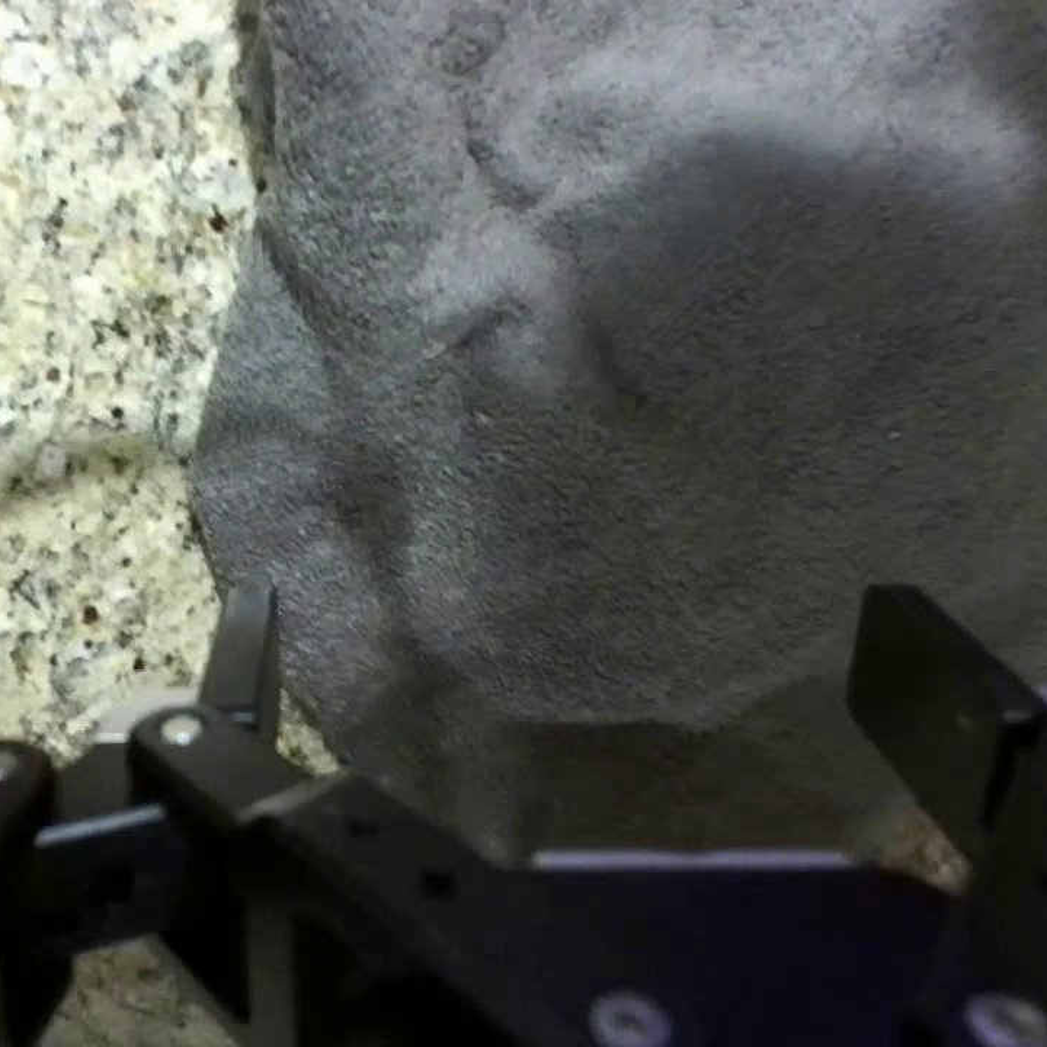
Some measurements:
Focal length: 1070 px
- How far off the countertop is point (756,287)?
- Around 0.034 m
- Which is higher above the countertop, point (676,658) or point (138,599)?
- Point (676,658)
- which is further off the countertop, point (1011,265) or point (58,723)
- Point (1011,265)
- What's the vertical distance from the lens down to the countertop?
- Around 0.314 m
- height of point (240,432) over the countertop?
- Around 0.019 m
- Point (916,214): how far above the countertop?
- Around 0.039 m
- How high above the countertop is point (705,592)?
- Around 0.030 m
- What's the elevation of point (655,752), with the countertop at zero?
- Around 0.019 m
